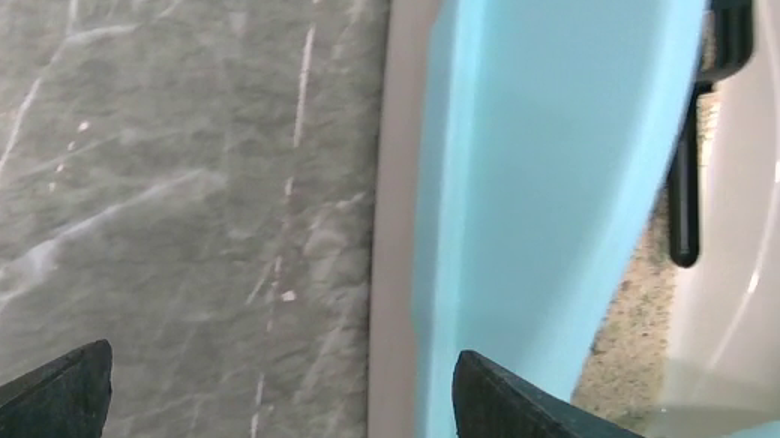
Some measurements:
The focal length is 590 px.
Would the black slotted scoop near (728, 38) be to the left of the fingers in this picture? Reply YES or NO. NO
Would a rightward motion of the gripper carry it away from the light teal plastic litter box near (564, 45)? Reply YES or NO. NO
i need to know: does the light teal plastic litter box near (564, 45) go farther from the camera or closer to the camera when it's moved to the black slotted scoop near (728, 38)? farther
